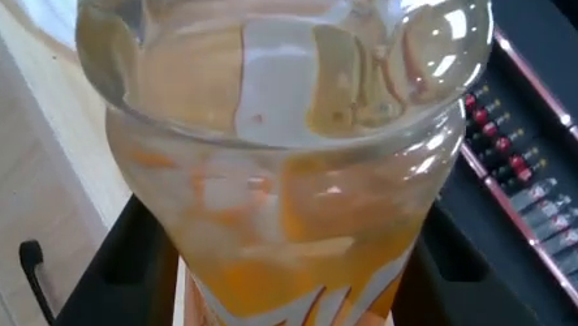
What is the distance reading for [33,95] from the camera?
14.53 inches

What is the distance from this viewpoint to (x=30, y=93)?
1.206 ft

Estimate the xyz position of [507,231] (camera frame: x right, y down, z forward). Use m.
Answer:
(1.086, 0.345, 2.242)

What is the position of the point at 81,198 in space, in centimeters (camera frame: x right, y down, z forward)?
(-17.7, 3.1, 34.6)

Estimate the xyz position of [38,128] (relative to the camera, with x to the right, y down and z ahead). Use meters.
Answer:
(-0.220, -0.031, 0.353)

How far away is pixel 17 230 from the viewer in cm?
35.9

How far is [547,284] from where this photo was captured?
2.191m

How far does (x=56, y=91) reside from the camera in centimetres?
39.9

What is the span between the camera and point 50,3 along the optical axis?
437mm

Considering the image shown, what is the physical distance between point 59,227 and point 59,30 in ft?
0.726

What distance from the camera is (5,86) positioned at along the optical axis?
36.0cm

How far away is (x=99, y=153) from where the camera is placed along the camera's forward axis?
1.308 feet

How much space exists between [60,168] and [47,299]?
0.115 m

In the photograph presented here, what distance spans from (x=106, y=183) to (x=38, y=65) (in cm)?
14.0

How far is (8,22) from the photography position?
1.298 feet
